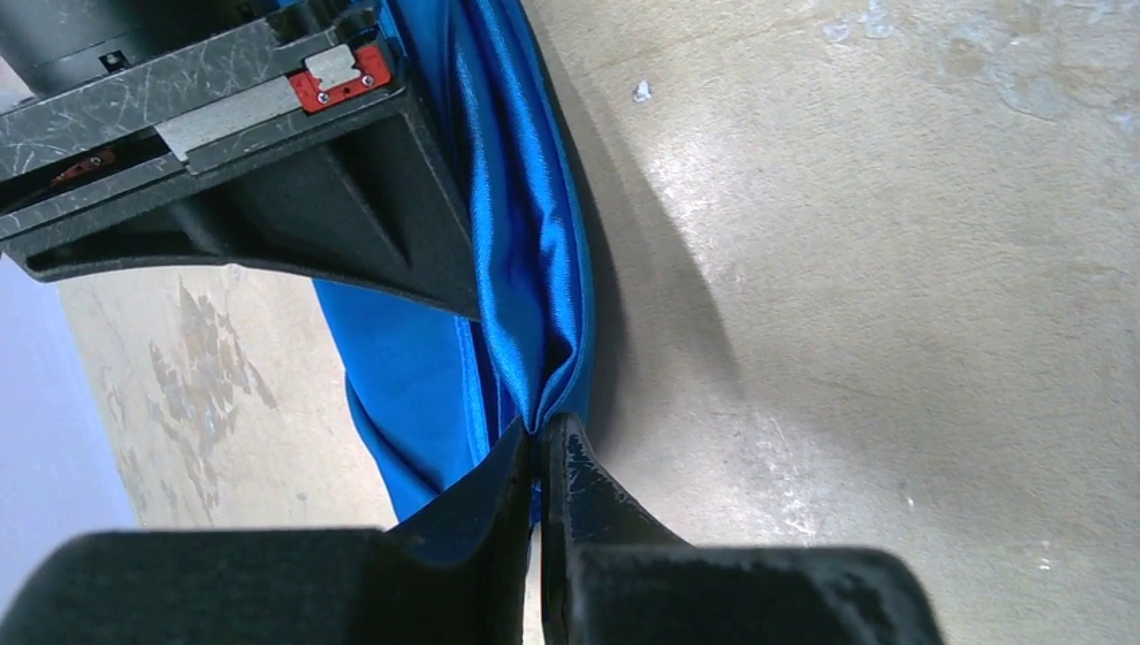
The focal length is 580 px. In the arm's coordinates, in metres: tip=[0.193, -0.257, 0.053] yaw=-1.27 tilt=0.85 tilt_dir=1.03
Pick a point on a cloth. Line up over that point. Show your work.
Cloth: pixel (449, 375)
Spot straight below the gripper: (634, 383)
Error right in the image ≈ -0.074 m
Error up in the image ≈ -0.009 m
Image right, in the arm's axes = (cos(yaw), sin(yaw)) = (cos(-1.27), sin(-1.27)) = (0.296, -0.955)
Image up, in the arm's axes = (-sin(yaw), cos(yaw)) = (0.955, 0.296)
Move = error right × image right + error up × image up = -0.074 × (0.296, -0.955) + (-0.009) × (0.955, 0.296) = (-0.030, 0.068) m
New position = tip + move = (0.193, -0.257) + (-0.030, 0.068) = (0.163, -0.189) m
Length of the move = √((-0.030)² + 0.068²) = 0.074 m
Lined up to begin with (within 0.02 m)? 0.074 ≥ 0.02, so no
